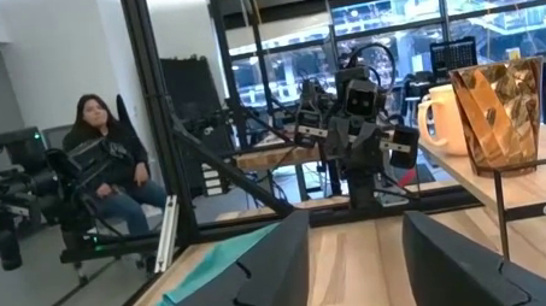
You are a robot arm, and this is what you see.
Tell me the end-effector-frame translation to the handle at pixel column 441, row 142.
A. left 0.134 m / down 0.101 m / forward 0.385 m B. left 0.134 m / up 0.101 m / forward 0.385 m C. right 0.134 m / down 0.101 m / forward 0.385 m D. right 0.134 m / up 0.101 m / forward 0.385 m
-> C.
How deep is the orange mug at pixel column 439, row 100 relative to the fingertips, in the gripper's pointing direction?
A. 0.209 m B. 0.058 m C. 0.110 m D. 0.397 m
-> D.
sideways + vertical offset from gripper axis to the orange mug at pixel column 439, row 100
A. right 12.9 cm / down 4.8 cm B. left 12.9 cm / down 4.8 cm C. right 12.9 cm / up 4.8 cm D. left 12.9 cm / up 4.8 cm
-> A.
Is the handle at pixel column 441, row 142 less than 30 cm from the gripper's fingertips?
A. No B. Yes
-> A.
